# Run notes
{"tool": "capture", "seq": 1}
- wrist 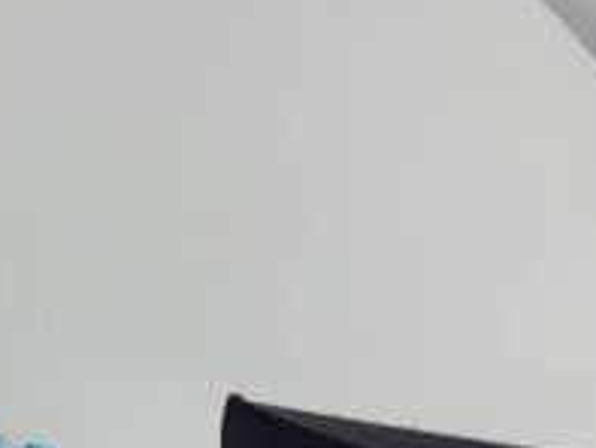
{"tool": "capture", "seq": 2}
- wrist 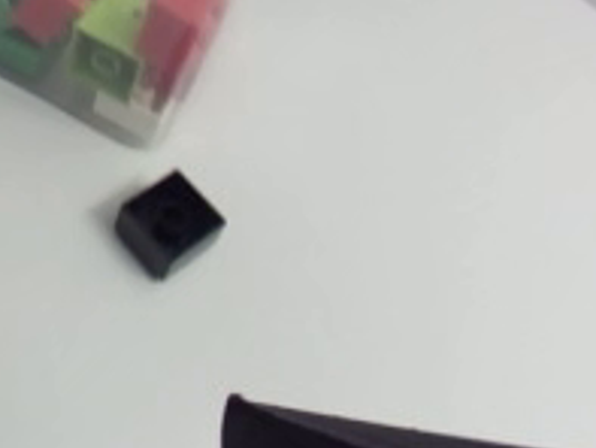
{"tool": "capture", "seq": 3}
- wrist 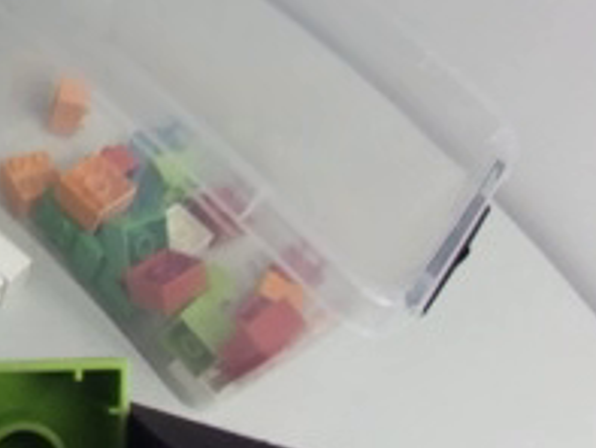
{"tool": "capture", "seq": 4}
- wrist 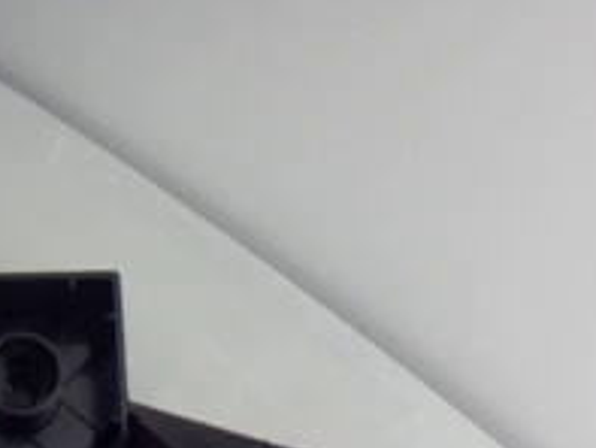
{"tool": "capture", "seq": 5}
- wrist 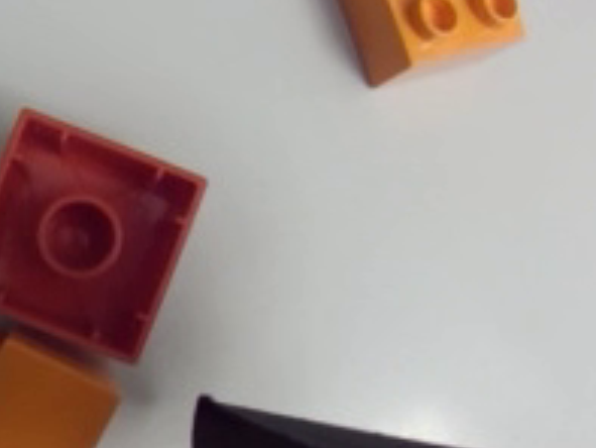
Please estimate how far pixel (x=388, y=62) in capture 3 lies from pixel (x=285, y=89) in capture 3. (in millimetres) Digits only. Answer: 71
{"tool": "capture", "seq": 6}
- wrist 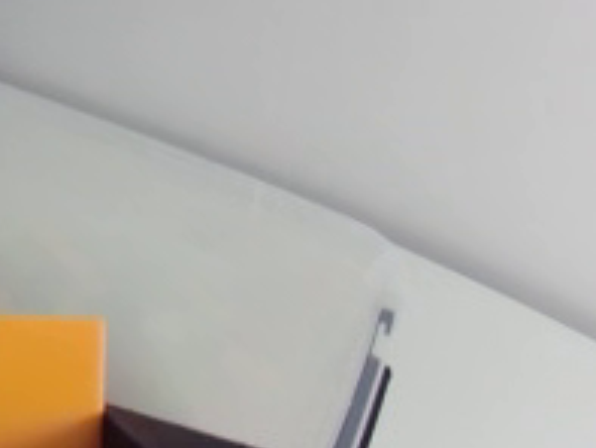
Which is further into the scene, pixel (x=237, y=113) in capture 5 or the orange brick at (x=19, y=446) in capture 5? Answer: pixel (x=237, y=113) in capture 5
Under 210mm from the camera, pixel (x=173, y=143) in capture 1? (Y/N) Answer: N
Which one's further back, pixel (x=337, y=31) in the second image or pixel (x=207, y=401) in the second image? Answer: pixel (x=337, y=31) in the second image
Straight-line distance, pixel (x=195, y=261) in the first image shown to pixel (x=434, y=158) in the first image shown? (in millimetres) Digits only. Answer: 162
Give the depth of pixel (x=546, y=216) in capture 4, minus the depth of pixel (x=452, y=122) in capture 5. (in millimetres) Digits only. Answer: 335
